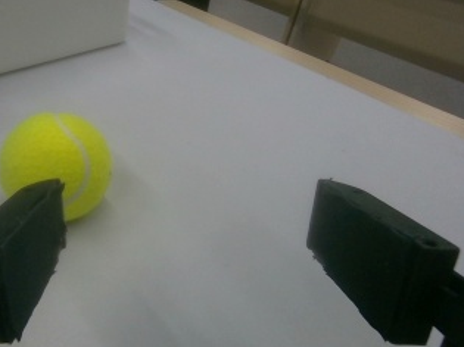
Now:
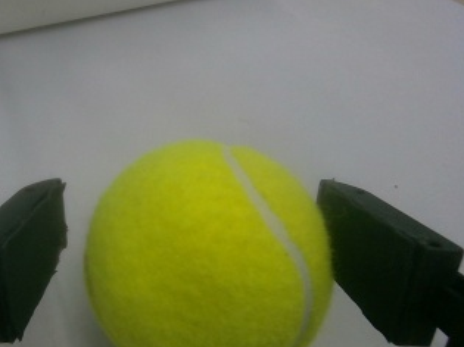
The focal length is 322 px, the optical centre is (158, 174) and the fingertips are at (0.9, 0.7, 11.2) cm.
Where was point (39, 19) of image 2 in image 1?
out of view
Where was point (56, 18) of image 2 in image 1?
out of view
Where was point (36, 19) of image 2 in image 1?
out of view
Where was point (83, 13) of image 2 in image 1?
[0, 71]
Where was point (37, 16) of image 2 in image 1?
out of view
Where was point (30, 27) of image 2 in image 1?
out of view
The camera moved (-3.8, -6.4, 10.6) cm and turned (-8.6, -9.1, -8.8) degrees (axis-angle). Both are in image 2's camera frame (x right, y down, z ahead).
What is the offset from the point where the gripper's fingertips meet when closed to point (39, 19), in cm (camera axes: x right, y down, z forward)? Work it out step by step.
In image 1: out of view, so can't triangulate
Depth ≈ 21.0 cm
Right of the camera ≈ -7.9 cm
Down from the camera ≈ -10.2 cm
Offset = (right, down, depth) - fingertips = (-7.9, -10.2, 21.0) - (0.9, 0.7, 11.2) = (-8.8, -10.9, 9.8) cm
Between the fingers? no
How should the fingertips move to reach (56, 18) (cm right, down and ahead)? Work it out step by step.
In image 1: out of view, so can't triangulate
Depth ≈ 21.5 cm
Right of the camera ≈ -6.9 cm
Down from the camera ≈ -10.6 cm
Offset = (right, down, depth) - fingertips = (-6.9, -10.6, 21.5) - (0.9, 0.7, 11.2) = (-7.8, -11.3, 10.3) cm
Between the fingers? no
